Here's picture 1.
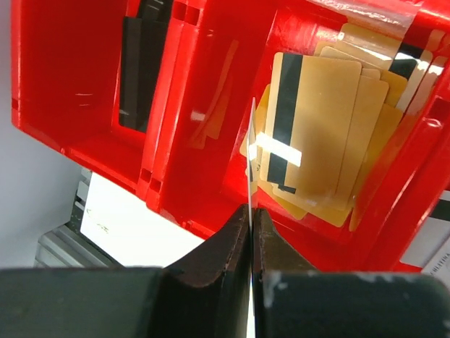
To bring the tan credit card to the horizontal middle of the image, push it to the left.
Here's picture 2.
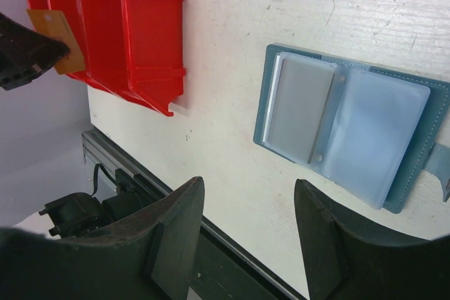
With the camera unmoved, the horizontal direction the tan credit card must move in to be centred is right.
